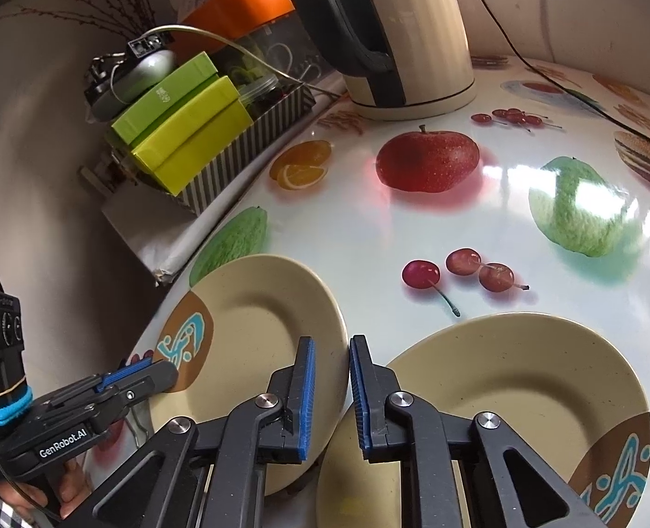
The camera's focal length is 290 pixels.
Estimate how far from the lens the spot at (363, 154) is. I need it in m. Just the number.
0.23
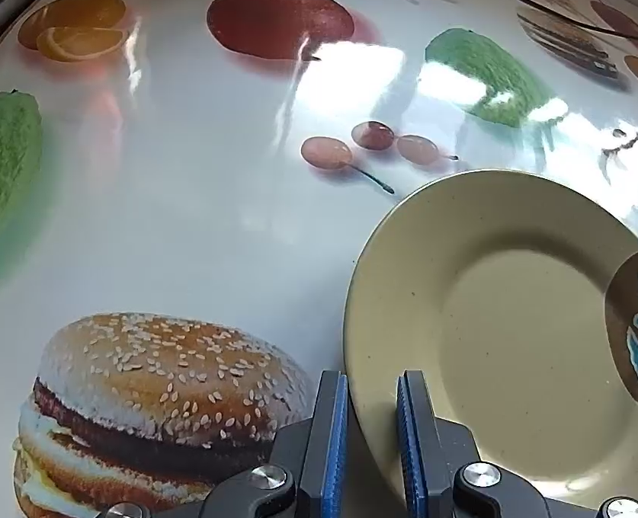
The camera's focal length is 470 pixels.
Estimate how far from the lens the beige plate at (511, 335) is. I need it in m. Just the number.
0.15
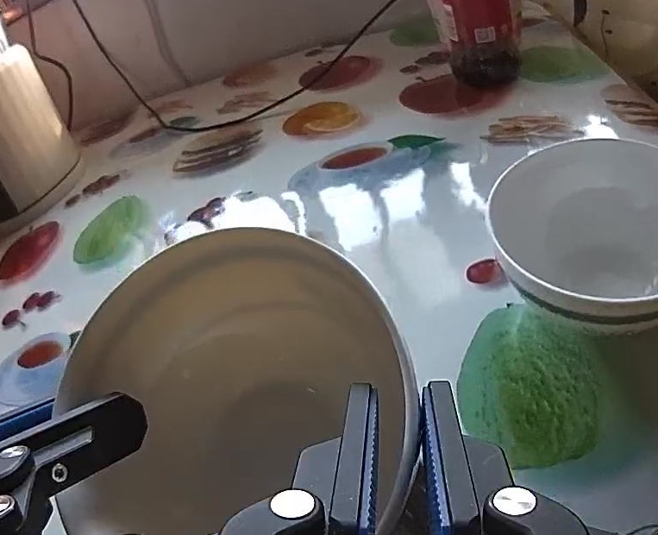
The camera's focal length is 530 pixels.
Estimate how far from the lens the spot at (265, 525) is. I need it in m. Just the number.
0.08
